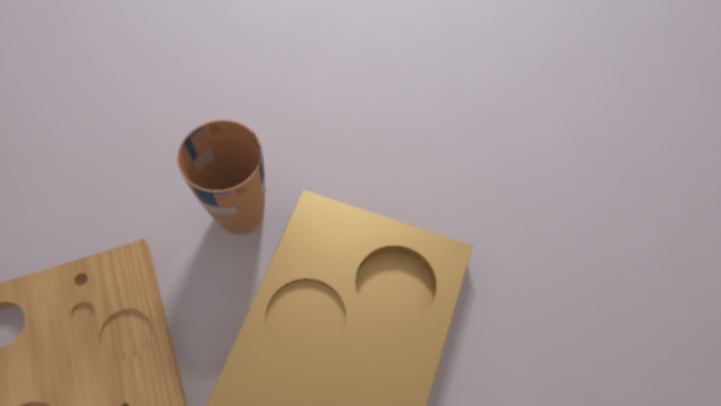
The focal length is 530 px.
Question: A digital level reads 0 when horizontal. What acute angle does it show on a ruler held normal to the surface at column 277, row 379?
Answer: Roughly 90 deg

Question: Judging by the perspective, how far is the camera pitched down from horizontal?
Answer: Roughly 62 deg

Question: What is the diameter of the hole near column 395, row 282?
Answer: Roughly 2.2 inches

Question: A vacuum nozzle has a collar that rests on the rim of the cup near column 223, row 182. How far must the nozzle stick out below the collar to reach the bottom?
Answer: Roughly 2.9 inches

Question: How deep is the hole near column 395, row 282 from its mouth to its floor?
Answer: Roughly 0.5 inches

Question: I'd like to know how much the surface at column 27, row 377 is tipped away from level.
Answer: Roughly 0 deg

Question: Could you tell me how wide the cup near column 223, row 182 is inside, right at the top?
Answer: Roughly 2.0 inches

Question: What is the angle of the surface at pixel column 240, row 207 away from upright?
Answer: Roughly 5 deg

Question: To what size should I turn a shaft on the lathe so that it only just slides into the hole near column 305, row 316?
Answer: Roughly 2.1 inches

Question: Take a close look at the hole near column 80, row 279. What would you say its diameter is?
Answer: Roughly 0.4 inches

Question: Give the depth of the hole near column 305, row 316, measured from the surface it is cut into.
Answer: Roughly 0.2 inches

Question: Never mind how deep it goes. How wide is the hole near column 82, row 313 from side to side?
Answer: Roughly 0.6 inches

